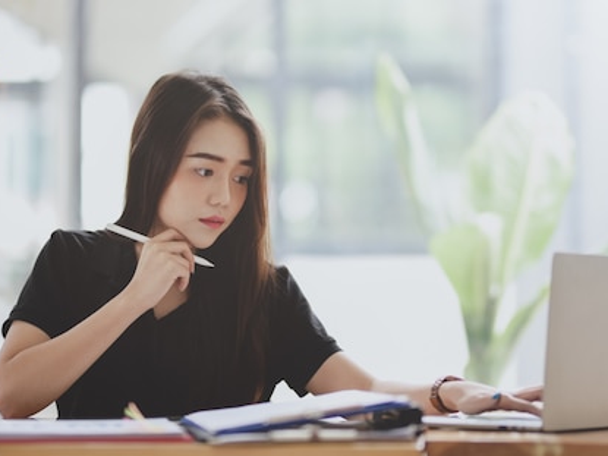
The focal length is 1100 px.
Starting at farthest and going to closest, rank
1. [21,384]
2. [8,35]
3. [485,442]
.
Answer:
[8,35] → [21,384] → [485,442]

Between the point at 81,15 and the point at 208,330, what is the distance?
6.99ft

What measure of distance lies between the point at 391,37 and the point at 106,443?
302 centimetres

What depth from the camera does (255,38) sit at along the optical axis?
170 inches

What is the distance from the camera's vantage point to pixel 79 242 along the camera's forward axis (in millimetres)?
2488

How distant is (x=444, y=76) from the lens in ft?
14.3

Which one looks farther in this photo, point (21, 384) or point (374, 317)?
point (374, 317)

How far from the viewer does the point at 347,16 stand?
4.41m

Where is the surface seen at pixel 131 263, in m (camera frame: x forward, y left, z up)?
(2.47, 0.39, -0.08)

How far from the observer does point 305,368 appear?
251cm

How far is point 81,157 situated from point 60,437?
2446mm

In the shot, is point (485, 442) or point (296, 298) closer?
point (485, 442)

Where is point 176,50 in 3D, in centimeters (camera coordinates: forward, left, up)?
(427, 49, 69)

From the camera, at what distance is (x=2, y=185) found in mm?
4160

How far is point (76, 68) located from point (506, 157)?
166cm

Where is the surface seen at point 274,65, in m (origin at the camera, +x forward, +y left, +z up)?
(4.30, 0.11, 0.63)

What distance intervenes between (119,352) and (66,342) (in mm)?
161

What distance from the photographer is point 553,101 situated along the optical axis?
4.26m

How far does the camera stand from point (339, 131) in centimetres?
439

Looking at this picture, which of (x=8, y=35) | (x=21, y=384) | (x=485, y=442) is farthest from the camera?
(x=8, y=35)

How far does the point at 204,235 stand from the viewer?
98.2 inches

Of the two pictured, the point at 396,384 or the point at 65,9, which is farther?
the point at 65,9

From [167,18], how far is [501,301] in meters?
1.68
